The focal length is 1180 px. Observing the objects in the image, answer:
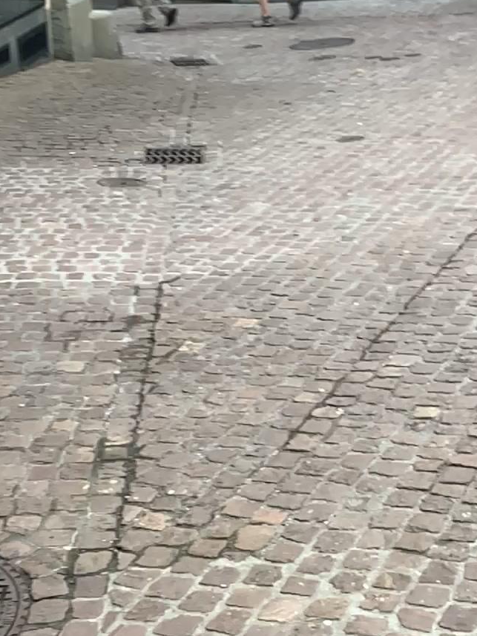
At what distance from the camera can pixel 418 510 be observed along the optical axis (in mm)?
3066

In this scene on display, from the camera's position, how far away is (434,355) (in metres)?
4.12

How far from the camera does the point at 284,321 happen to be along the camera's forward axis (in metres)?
4.64

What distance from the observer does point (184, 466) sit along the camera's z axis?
3496 mm

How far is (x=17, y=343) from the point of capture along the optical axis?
4547 millimetres

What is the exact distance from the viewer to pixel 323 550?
2.94m

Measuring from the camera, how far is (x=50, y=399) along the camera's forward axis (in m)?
4.03
